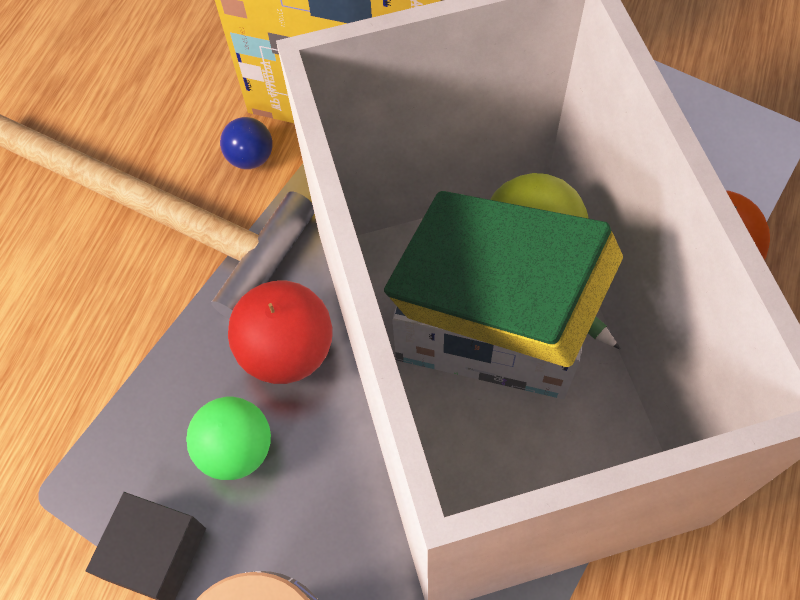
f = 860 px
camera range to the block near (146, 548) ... 21.8 inches
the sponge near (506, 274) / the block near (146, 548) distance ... 11.5 inches
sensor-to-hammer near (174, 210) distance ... 26.8 inches
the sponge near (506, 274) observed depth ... 18.4 inches
